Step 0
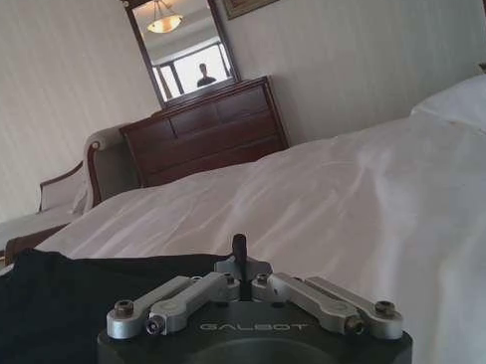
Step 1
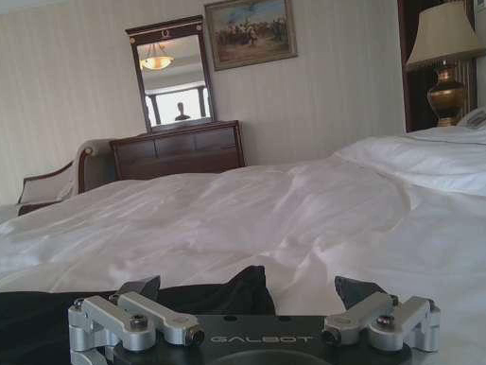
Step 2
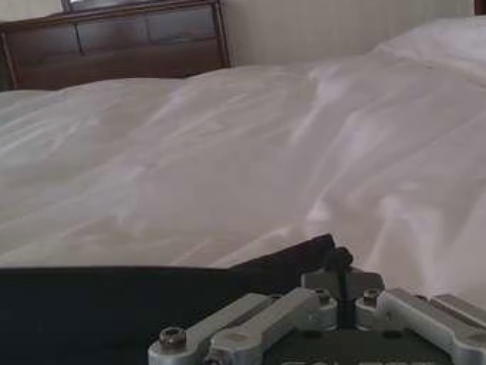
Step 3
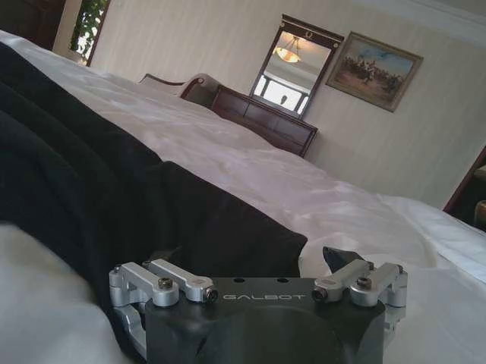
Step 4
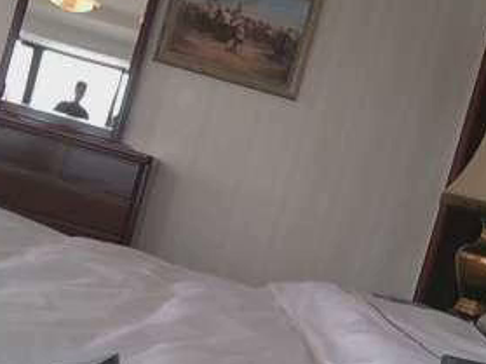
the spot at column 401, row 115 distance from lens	12 ft
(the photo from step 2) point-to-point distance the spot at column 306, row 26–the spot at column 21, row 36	5 ft
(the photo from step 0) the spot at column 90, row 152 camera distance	9 ft
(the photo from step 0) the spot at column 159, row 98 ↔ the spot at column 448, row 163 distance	9 ft
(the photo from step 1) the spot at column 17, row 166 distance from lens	13 ft
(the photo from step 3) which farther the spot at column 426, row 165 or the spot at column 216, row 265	the spot at column 426, row 165
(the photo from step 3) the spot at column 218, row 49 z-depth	12 ft
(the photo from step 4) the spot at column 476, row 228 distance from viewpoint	12 ft
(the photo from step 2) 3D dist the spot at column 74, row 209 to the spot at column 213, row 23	8 ft
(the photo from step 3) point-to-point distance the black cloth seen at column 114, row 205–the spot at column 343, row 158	11 ft
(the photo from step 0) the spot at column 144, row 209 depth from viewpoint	3 ft
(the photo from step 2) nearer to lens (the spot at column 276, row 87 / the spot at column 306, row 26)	the spot at column 276, row 87
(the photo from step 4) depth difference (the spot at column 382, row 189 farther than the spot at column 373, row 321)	9 ft
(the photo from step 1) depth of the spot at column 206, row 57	12 ft
